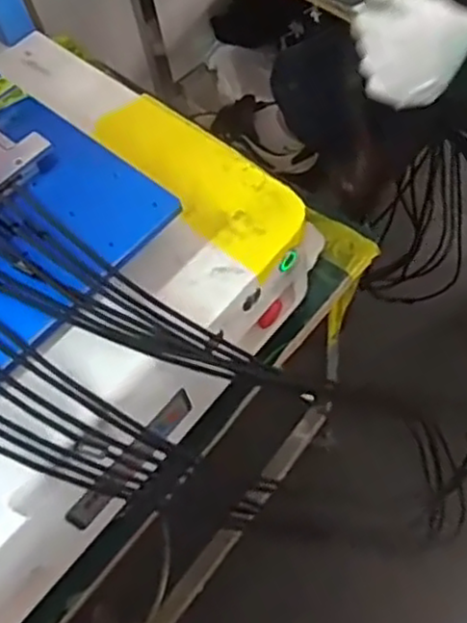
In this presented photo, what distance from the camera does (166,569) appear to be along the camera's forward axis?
3.320 ft

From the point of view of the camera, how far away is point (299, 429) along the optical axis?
107.7cm

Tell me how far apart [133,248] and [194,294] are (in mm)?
56

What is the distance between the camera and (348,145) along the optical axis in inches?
38.38

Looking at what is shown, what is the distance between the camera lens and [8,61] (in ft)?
2.177

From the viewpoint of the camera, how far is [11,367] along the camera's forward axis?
0.474 m

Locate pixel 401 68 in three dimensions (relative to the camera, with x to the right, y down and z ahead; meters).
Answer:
(0.139, -0.202, 0.546)

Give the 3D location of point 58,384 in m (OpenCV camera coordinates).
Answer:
(-0.112, 0.044, 0.474)

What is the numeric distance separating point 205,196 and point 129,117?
116 mm

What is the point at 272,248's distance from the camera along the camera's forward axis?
550 mm

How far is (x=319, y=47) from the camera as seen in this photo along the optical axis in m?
0.918

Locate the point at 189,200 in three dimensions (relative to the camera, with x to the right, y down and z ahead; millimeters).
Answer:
(-36, -94, 579)

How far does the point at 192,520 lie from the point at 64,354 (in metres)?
0.592

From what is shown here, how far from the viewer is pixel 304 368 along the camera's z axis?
1096 mm

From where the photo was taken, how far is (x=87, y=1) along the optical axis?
93.1 centimetres

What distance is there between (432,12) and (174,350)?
0.331 meters

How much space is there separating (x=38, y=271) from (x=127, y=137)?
174 mm
